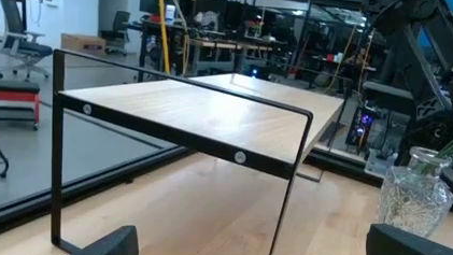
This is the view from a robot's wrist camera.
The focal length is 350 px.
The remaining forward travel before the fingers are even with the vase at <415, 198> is 0.250 m.
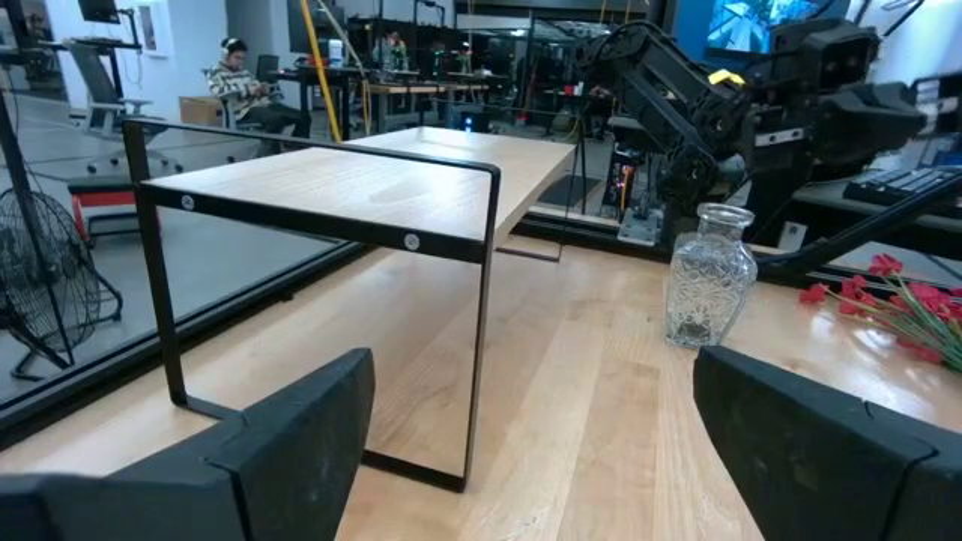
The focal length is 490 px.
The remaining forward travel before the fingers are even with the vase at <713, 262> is 0.276 m.
